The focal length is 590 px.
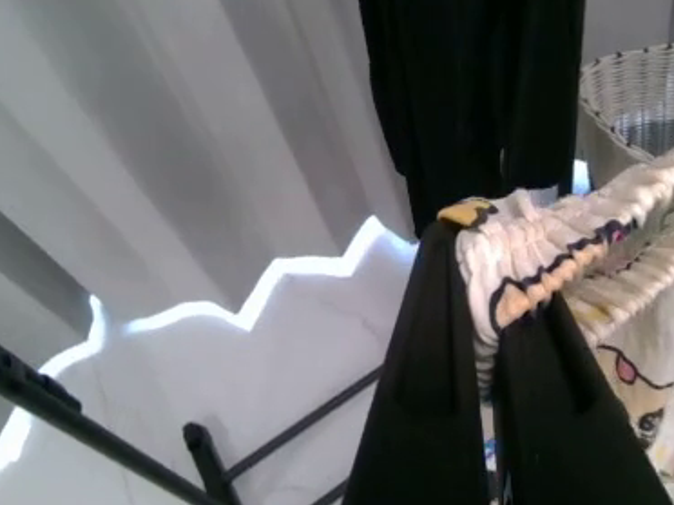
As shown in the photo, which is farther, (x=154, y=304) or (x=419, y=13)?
(x=154, y=304)

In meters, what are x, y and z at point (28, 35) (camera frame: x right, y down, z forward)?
(-0.398, -0.285, 0.825)

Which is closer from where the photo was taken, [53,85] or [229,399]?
[53,85]

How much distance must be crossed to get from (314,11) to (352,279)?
1.713 feet

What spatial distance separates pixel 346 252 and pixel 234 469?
474 mm

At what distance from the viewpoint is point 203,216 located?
113.1cm

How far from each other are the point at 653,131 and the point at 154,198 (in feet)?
2.819

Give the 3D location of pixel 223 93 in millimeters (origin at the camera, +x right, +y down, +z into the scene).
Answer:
(-179, -258, 982)

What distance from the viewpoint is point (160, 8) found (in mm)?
861

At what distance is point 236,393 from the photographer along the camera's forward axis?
113.3 centimetres

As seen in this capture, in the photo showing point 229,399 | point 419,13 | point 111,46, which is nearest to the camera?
point 419,13

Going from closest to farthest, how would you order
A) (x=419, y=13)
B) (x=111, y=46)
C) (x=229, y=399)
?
(x=419, y=13)
(x=111, y=46)
(x=229, y=399)

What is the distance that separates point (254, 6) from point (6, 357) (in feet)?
1.929

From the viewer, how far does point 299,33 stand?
0.960m

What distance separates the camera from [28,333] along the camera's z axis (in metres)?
1.157

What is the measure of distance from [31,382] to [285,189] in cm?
63.1

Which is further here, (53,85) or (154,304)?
(154,304)

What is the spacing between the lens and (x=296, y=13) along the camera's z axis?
0.938 meters

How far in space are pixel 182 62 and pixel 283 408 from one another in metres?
0.609

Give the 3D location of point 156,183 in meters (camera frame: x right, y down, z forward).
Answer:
(-0.299, -0.117, 1.044)

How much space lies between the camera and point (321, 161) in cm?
115.7

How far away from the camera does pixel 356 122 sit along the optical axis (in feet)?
3.660

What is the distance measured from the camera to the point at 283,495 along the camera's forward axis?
1.002 meters
